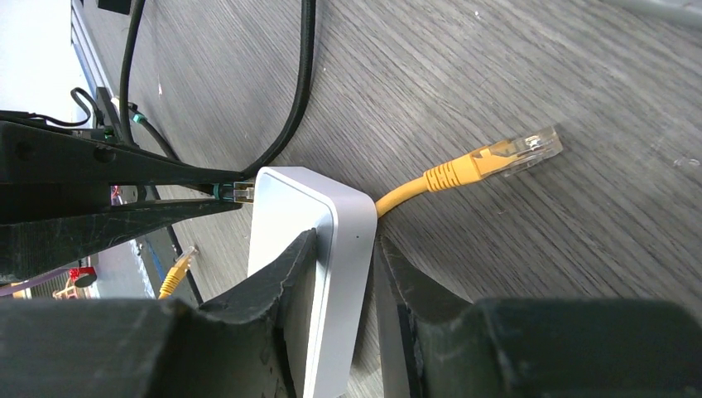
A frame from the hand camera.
Would you say the surface at x=637, y=23 lies more than 50 millimeters from where the camera is? Answer: Yes
Would you say the surface at x=116, y=50 lies more than 200 millimeters from where the camera is? Answer: Yes
Would you say the surface at x=218, y=185 lies more than 400 millimeters from where the camera is? Answer: No
